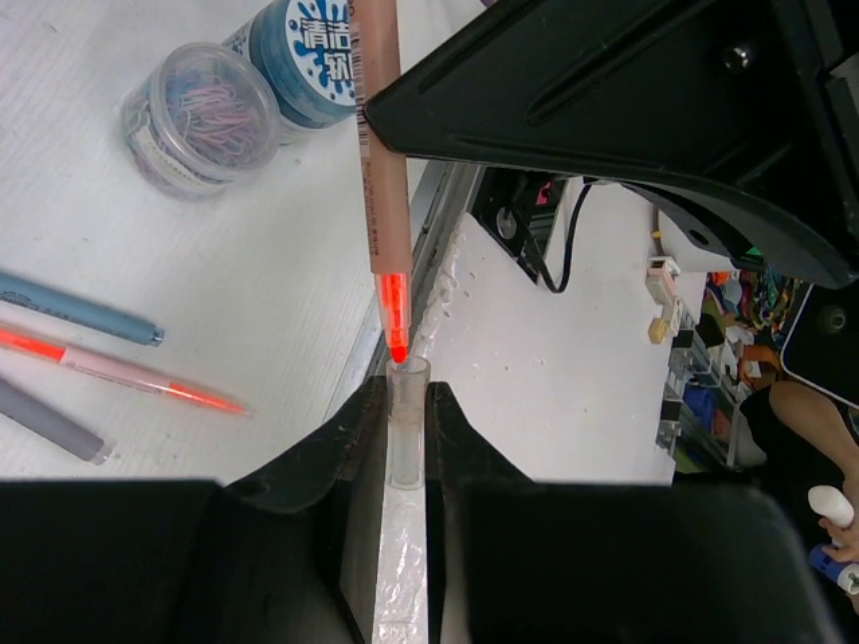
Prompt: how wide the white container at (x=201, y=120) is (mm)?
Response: 71 millimeters

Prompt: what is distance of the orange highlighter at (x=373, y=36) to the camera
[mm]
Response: 111 millimeters

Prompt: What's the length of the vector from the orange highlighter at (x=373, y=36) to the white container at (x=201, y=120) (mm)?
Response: 156 millimeters

